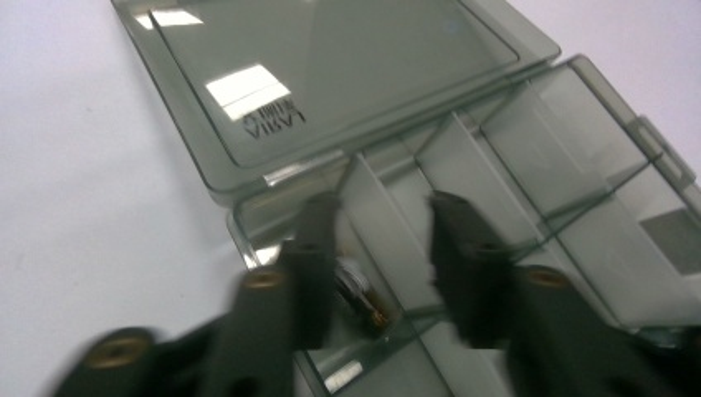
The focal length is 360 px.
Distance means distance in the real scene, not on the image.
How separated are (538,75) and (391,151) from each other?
3.37 inches

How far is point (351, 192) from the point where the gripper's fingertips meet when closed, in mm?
39

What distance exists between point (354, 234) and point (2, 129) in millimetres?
150

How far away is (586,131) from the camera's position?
0.649ft

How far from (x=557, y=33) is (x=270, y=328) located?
11.55 inches

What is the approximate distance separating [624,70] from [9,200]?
1.202 feet

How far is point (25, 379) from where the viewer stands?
11.9 cm

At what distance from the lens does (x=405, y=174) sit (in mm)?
181

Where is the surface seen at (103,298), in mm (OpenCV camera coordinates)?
(-92, 37, 132)

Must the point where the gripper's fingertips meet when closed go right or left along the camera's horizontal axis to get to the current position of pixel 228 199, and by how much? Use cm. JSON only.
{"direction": "left", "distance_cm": 4.9}

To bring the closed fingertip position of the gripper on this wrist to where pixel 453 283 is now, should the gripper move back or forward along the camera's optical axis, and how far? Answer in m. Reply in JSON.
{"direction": "back", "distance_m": 0.033}

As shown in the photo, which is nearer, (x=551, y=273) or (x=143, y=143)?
(x=551, y=273)

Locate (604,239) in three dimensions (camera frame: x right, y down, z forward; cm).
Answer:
(11.9, 1.9, 16.7)

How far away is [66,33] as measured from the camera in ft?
0.542

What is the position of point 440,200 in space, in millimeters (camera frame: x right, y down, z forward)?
(24, 1, 94)

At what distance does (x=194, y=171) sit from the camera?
0.157 metres

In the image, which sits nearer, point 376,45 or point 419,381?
point 419,381

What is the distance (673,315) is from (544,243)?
0.254ft

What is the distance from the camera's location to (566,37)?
0.848 ft

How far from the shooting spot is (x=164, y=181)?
0.500 ft

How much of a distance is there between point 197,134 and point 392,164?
0.093 metres

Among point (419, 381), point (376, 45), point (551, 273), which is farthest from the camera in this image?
point (376, 45)

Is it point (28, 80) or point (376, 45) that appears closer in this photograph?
point (28, 80)

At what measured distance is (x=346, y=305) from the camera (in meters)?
0.150

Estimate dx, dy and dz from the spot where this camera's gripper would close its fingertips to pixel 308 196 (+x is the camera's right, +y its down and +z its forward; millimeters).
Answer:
(-29, -9, 49)

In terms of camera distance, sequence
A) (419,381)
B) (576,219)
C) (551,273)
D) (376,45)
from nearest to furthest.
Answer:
(551,273)
(419,381)
(576,219)
(376,45)

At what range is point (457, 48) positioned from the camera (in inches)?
8.82
